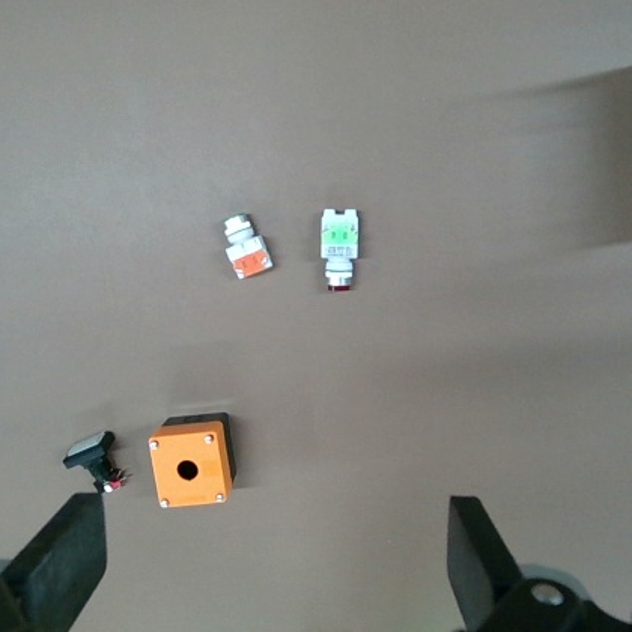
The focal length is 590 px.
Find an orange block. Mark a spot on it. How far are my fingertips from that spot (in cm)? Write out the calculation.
Where the fingertips would meet: pixel (276, 529), depth ~ 16.4 cm
Orange block: pixel (193, 459), depth ~ 59.2 cm
Ahead = object depth - fingertip depth = 59.2 - 16.4 = 42.8 cm
Right of the fingertips ~ -11.1 cm
Down from the fingertips ~ 9.1 cm
Straight-line distance = sqrt(ahead**2 + right**2 + down**2) = sqrt(42.8**2 + (-11.1)**2 + 9.1**2) = 45.1 cm
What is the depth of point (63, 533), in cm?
12.8
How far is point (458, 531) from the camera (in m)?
0.14
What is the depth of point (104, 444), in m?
0.64
